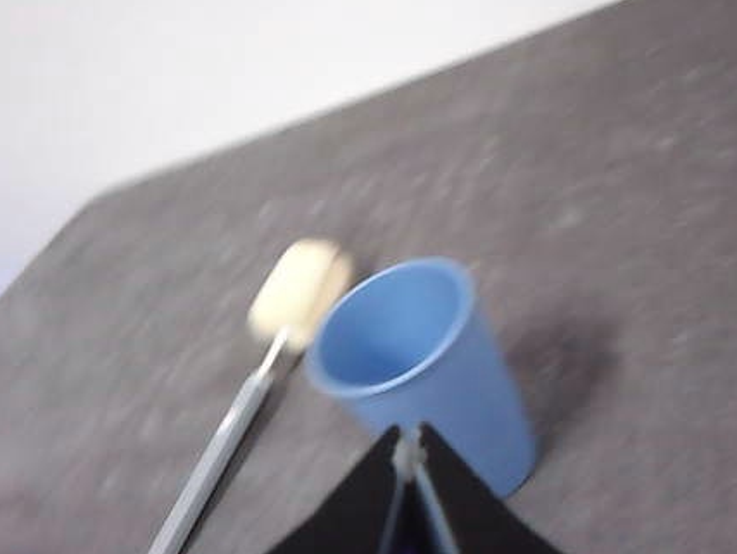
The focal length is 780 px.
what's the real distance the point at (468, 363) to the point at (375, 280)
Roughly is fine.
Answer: I'd say 72 mm.
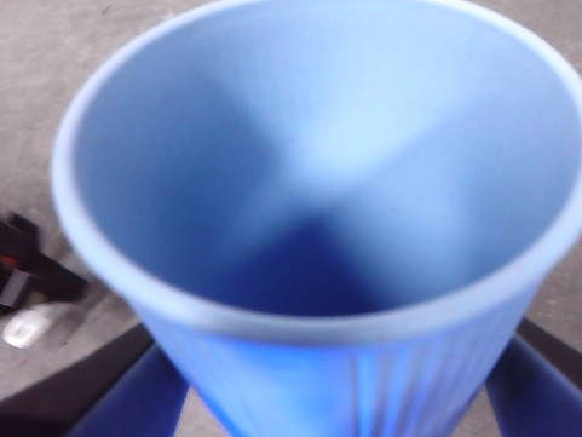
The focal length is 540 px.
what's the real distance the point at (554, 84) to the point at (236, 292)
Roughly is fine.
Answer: I'd say 84 mm.
